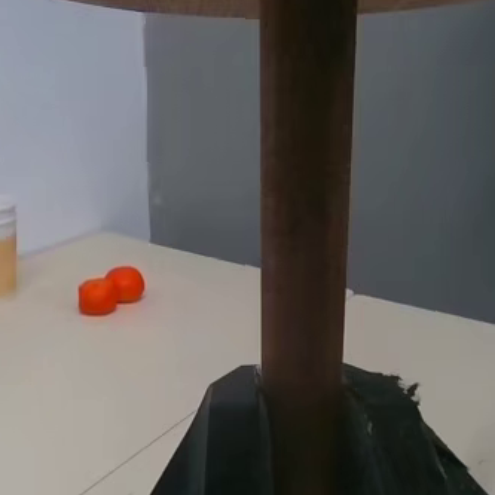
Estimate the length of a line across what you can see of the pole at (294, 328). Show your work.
Physical size ≈ 1.1 cm
Edges: (262, 328), (342, 328)
Size in the image = 342 - 262 = 80 px
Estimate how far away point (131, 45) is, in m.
0.732
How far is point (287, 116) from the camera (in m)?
0.075
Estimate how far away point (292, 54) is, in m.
0.073
